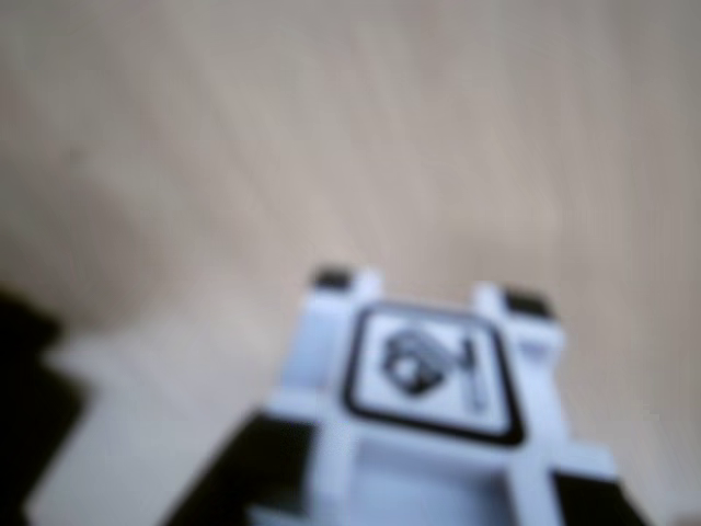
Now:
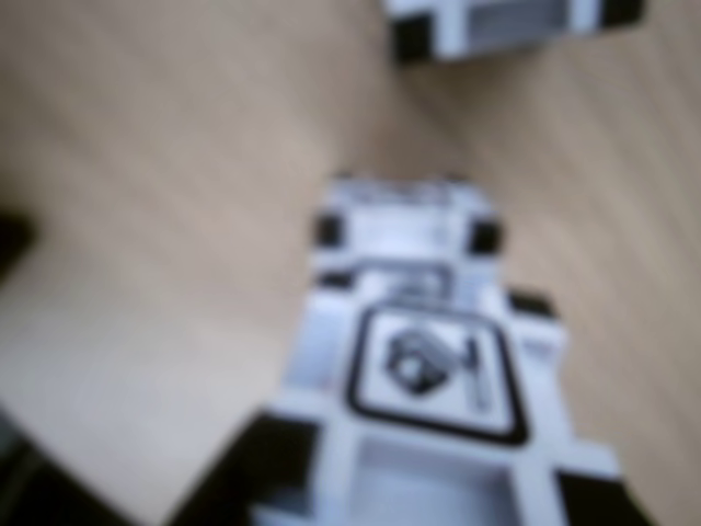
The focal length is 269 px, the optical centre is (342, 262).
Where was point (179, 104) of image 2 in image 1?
out of view
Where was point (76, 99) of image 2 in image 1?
out of view
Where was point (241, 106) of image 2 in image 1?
out of view
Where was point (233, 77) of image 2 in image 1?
out of view
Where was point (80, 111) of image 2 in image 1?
out of view
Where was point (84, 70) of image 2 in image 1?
out of view
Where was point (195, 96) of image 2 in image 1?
out of view
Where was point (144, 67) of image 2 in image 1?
out of view
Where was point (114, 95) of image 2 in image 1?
out of view
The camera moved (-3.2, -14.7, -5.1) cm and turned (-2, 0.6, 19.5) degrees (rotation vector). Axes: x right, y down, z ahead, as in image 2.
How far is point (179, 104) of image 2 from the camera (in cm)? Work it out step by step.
Same point in image 1: out of view, so can't triangulate
Depth ≈ 10.7 cm
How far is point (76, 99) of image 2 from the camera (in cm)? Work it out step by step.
Same point in image 1: out of view, so can't triangulate
Depth ≈ 10.1 cm
